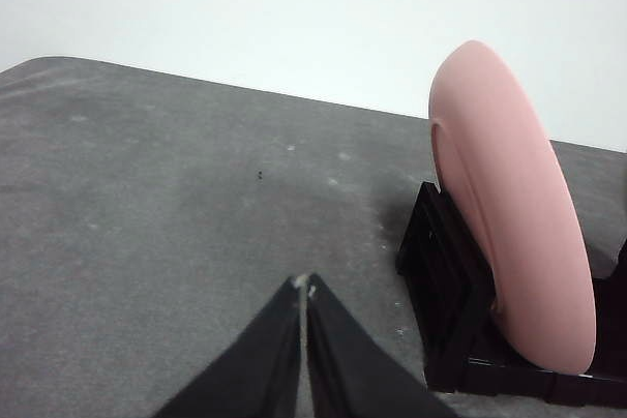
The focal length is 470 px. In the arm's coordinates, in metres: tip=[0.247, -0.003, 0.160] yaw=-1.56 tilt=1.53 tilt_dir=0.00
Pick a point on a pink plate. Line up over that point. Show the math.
Pink plate: pixel (513, 209)
Spot straight below the gripper: below the image
Error right in the image ≈ 0.095 m
Error up in the image ≈ 0.084 m
Image right, in the arm's axes = (cos(yaw), sin(yaw)) = (cos(-1.56), sin(-1.56)) = (0.011, -1.000)
Image up, in the arm's axes = (-sin(yaw), cos(yaw)) = (1.000, 0.011)
Move = error right * image right + error up * image up = 0.095 * (0.011, -1.000) + 0.084 * (1.000, 0.011) = (0.085, -0.094) m
Goal = tip + move = (0.247, -0.003) + (0.085, -0.094) = (0.332, -0.097) m
Distance to move = sqrt(0.085^2 + (-0.094)^2) = 0.127 m
Lined up before moving (within 0.02 m)? 0.127 >= 0.02, so no
